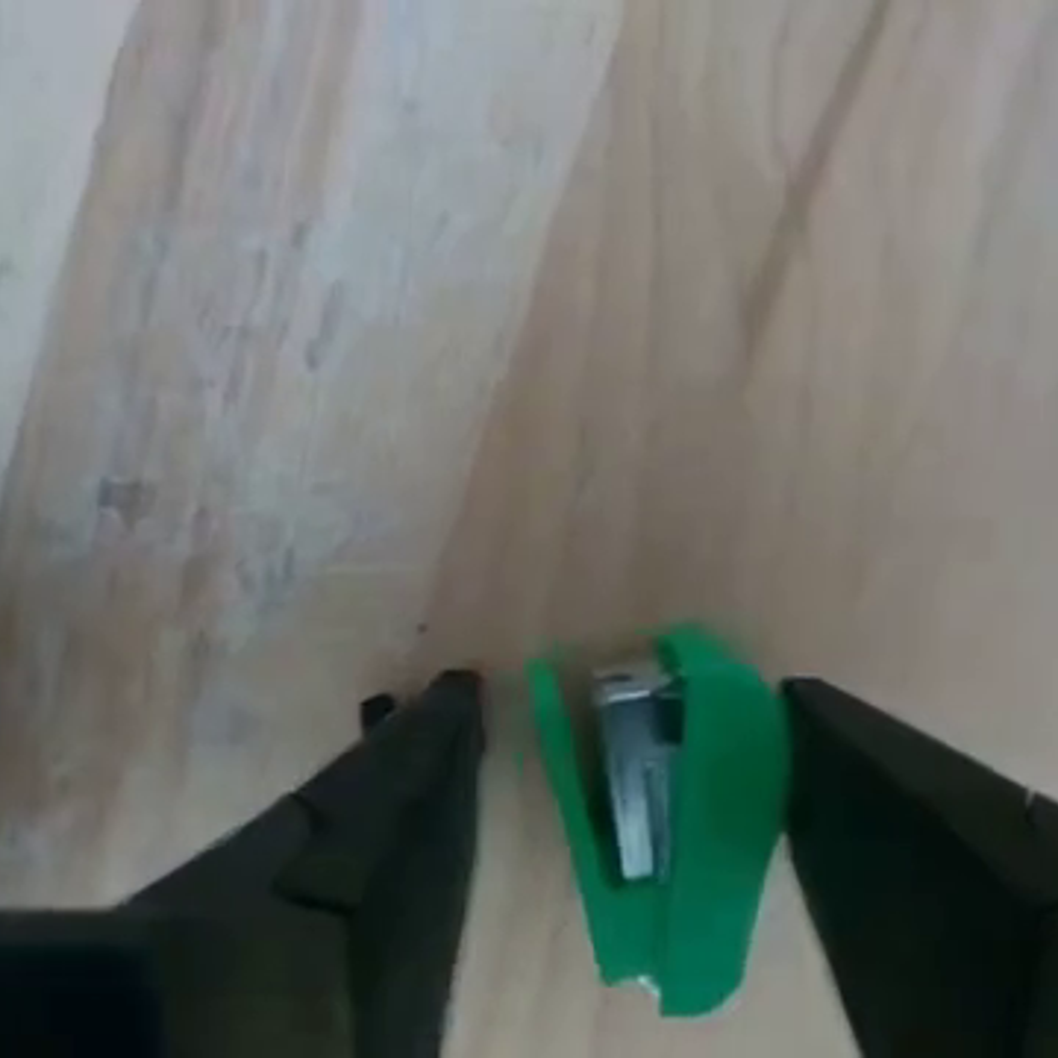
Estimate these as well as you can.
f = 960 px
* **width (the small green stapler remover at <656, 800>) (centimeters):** 2.1
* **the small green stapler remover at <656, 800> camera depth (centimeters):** 8.8
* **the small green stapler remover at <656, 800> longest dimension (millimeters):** 34
